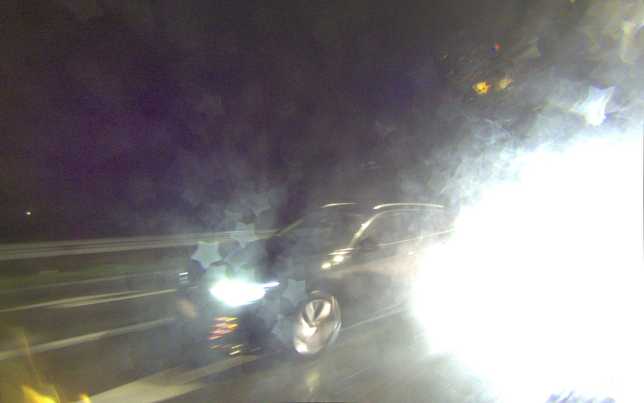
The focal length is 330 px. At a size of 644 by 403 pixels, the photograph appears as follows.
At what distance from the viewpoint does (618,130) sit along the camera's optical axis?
51.3m

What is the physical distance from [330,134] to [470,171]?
15.2 metres

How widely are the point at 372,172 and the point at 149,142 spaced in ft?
40.7

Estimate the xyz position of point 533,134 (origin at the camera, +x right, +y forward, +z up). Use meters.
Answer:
(20.42, 31.58, 5.72)

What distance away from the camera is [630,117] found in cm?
5050

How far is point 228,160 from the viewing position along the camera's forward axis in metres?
12.9

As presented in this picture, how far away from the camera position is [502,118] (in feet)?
107

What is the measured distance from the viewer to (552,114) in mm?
32466

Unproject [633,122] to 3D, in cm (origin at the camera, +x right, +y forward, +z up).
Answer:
(4789, 5046, 1090)

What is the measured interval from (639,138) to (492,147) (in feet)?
93.1

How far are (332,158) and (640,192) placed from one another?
66315 mm

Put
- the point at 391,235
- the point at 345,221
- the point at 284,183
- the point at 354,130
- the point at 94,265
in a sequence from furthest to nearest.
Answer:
the point at 354,130 → the point at 284,183 → the point at 94,265 → the point at 391,235 → the point at 345,221

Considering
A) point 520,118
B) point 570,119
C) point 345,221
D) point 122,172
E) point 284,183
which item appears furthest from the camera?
point 570,119

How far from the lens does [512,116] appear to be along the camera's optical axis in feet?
110

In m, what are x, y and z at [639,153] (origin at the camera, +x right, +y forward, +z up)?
(41.98, 43.39, 5.48)

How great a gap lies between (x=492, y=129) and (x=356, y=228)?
37.5m

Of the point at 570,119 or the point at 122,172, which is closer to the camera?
the point at 122,172

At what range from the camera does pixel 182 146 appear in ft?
46.5

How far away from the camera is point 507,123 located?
113 ft

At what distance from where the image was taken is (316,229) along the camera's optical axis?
161 inches

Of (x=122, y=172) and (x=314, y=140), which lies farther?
(x=314, y=140)

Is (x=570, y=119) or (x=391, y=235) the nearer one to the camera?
(x=391, y=235)

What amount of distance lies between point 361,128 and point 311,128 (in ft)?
11.2
